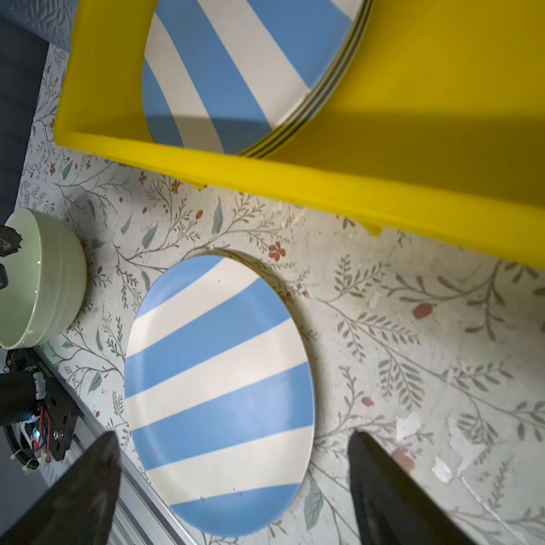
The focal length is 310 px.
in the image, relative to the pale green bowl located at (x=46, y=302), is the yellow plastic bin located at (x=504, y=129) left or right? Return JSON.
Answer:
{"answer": "right"}
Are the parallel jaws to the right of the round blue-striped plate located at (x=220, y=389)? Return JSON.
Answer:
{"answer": true}
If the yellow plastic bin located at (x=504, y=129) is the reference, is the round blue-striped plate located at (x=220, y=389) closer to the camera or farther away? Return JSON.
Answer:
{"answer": "farther"}
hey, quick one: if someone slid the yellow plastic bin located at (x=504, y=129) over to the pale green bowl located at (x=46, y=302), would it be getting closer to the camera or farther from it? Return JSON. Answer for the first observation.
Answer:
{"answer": "farther"}
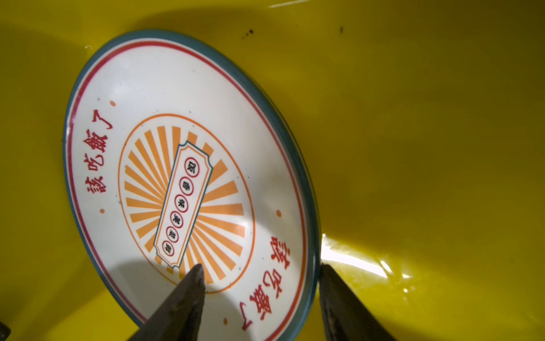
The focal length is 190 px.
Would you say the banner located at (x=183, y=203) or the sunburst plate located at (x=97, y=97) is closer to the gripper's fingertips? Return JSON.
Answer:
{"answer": "banner"}
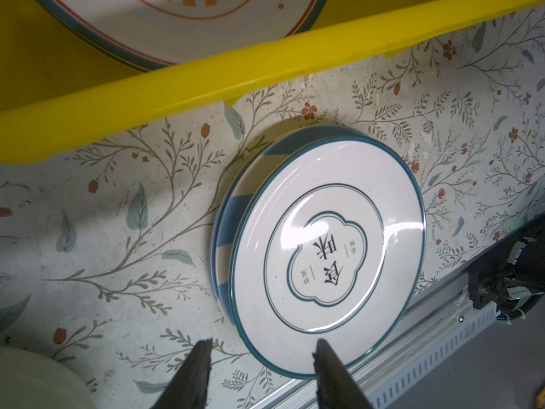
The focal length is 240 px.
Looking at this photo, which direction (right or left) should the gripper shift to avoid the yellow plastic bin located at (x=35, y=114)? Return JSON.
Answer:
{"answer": "right"}
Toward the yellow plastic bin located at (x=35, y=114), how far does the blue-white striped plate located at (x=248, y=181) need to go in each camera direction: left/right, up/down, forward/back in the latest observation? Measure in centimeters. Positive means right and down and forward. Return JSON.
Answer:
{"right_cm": -5.7, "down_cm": -0.4, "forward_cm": -11.1}
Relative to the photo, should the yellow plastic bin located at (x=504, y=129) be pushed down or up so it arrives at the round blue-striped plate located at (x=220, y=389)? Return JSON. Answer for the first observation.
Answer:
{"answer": "down"}
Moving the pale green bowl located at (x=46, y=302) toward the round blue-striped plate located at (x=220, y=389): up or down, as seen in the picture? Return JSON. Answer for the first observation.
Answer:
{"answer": "down"}
